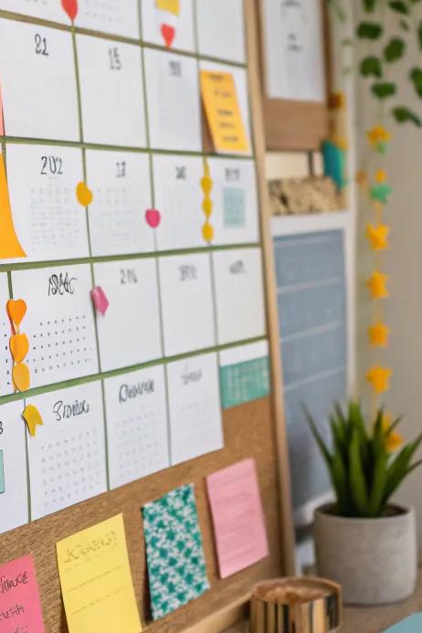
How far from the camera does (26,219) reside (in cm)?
108

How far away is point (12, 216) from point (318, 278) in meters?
0.67

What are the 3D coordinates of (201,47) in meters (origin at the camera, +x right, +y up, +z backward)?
(-0.01, 0.31, -1.33)

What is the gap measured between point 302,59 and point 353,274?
0.34m

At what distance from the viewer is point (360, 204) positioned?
1.75 meters

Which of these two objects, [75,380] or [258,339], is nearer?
[75,380]

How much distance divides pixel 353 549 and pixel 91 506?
1.21 ft

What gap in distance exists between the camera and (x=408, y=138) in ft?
5.52

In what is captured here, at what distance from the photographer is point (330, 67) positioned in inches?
65.9

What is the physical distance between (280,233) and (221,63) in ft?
0.88

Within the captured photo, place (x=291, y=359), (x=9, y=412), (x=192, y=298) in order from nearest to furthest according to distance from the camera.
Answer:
(x=9, y=412)
(x=192, y=298)
(x=291, y=359)

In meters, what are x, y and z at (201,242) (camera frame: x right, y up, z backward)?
(-0.01, 0.08, -1.33)

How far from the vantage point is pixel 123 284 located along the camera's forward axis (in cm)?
121

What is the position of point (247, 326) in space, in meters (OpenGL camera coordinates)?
(0.04, -0.01, -1.41)

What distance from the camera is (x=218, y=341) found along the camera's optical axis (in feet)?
4.46

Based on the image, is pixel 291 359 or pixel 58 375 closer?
pixel 58 375

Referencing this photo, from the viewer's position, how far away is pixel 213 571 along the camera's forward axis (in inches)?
52.4

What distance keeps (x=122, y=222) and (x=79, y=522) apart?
0.98 feet

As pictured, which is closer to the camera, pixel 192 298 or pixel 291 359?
pixel 192 298

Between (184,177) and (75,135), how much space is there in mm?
192

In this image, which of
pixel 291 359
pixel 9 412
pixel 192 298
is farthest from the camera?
pixel 291 359

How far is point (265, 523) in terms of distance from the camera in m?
1.43

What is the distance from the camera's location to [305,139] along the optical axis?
5.31ft
